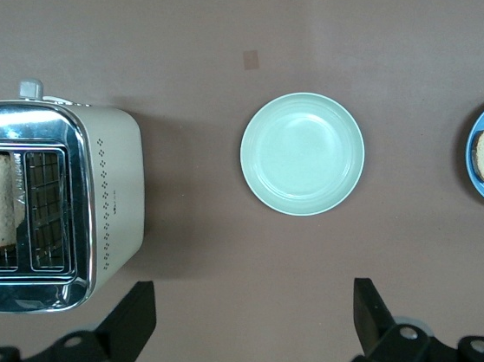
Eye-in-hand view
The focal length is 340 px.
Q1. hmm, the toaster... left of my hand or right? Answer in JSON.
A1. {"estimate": "left"}

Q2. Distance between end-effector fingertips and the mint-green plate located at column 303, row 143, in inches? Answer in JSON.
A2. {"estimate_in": 15.9}

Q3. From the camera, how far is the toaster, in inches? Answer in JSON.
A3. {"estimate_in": 14.7}

